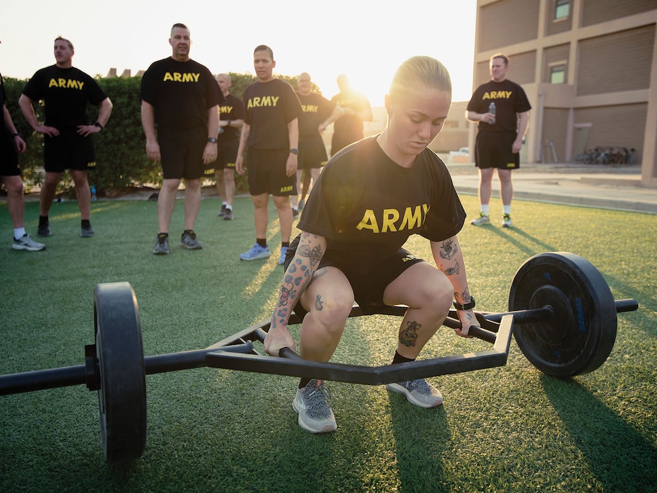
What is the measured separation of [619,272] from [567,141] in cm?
2599

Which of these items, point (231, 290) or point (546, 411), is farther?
point (231, 290)

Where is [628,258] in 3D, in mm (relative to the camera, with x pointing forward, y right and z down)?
(4462, 2790, 111)

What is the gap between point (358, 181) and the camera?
6.09 ft

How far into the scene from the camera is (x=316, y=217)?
181 cm

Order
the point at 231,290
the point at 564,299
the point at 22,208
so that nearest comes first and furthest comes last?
the point at 564,299 < the point at 231,290 < the point at 22,208

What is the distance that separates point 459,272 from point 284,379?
3.19ft

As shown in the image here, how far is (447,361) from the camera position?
160 centimetres

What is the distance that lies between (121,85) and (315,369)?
10215 mm

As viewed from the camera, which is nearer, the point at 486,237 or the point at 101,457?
the point at 101,457

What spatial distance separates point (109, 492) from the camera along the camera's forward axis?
1.57 m

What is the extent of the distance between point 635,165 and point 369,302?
26.7 meters

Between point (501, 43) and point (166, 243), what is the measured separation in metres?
29.7

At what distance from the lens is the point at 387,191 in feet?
6.16

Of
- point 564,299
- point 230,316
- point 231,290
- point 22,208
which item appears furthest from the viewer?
point 22,208

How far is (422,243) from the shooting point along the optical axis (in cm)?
548

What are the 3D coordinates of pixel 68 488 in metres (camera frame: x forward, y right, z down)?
(1.59, -0.83, 0.78)

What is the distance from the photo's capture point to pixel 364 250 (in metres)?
2.01

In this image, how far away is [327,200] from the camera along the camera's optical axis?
1836mm

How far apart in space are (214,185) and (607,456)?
11.3 m

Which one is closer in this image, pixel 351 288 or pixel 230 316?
pixel 351 288

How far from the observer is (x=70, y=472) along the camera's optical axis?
167 centimetres

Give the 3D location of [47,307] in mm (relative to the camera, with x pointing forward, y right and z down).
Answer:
(3405, -1926, 417)
